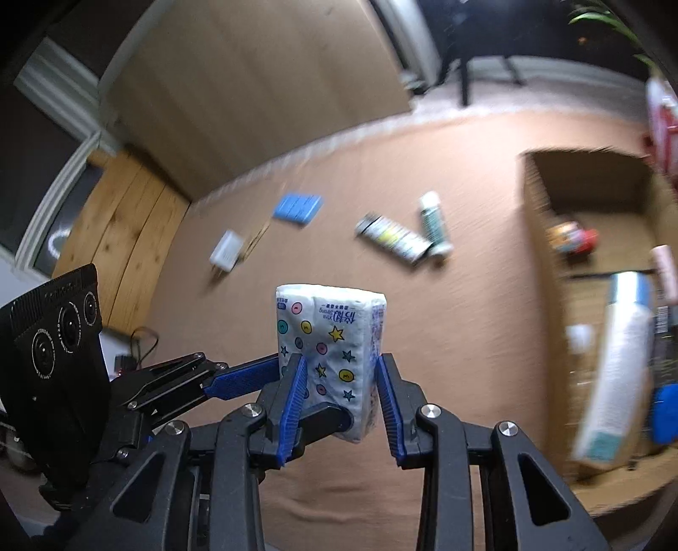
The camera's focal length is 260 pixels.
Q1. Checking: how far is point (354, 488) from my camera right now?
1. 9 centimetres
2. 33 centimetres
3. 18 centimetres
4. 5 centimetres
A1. 3

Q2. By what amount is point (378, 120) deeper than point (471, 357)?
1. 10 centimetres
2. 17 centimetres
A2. 2

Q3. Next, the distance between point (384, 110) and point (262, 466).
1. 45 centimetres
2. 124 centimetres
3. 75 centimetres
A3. 1

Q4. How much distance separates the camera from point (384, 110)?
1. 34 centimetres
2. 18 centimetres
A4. 1

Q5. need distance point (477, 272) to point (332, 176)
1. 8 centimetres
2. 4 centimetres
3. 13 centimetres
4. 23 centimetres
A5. 4

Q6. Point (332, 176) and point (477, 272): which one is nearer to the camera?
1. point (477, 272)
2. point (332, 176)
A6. 1

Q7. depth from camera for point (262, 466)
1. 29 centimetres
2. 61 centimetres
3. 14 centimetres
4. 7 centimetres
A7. 4

